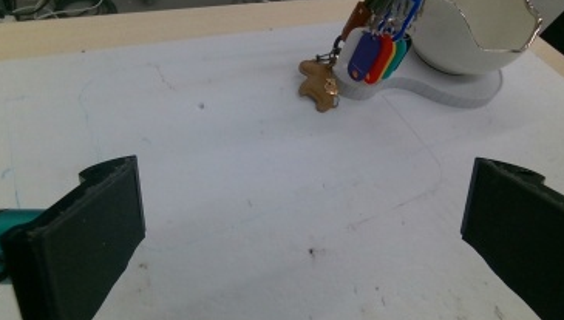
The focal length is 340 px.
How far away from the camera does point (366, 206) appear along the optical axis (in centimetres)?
27.7

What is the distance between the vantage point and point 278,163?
0.916ft

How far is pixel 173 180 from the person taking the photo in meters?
0.246

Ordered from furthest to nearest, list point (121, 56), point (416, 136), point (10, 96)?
point (416, 136)
point (121, 56)
point (10, 96)

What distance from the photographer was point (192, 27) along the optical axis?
1.248ft

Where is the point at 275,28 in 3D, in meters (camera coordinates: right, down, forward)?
(-0.007, -0.153, 0.385)

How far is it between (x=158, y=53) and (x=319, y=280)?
0.249 metres

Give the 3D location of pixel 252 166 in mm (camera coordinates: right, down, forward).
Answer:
(-24, 5, 271)

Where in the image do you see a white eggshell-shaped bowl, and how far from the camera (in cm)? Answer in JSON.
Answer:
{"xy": [476, 19], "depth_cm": 40.1}

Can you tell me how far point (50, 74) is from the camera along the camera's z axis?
0.269 meters

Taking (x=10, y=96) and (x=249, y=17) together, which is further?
(x=249, y=17)

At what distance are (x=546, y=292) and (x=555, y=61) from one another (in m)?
0.651

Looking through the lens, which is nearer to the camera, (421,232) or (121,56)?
(421,232)

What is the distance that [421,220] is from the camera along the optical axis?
0.283 metres

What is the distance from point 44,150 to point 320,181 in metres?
0.209

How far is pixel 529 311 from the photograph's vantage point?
10.26 inches

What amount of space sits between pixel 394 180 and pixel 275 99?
0.429 ft

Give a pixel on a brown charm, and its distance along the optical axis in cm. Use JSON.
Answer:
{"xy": [320, 84], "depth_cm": 33.1}

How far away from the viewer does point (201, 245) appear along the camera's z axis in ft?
0.739
